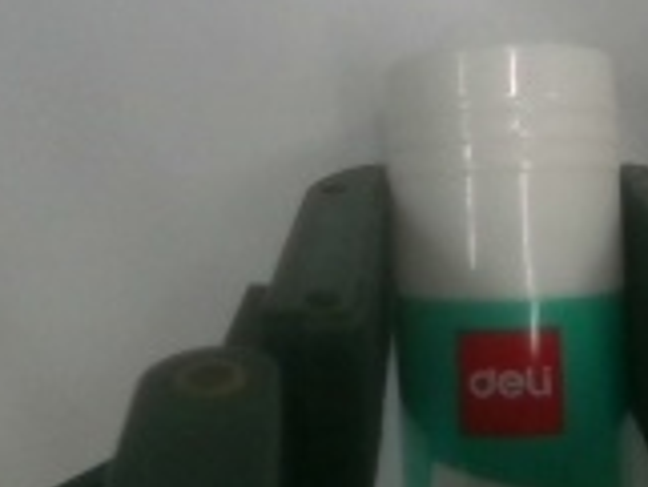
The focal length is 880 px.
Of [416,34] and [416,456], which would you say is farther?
[416,34]

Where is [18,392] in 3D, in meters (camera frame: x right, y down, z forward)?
(-0.040, 0.019, 0.122)

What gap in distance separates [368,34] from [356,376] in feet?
0.195

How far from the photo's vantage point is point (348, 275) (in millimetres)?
72

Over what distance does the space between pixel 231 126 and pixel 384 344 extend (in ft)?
0.161

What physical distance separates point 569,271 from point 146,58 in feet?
0.222

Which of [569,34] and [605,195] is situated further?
[569,34]

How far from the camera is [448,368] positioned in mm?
85

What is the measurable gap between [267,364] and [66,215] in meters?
0.063

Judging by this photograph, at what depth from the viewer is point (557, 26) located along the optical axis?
11.0 cm

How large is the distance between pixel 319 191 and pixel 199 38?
0.135 ft

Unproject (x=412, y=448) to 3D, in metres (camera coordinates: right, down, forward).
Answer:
(0.008, 0.018, 0.080)

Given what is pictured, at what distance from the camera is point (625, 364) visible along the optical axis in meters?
0.080

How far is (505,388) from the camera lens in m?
0.087

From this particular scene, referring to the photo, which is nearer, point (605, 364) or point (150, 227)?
point (605, 364)

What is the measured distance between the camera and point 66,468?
12.2cm

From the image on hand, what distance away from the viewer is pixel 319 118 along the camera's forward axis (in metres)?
0.115

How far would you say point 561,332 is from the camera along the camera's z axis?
78 mm

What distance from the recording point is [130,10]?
4.66 inches

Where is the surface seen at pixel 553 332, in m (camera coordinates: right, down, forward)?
(0.022, 0.008, 0.082)
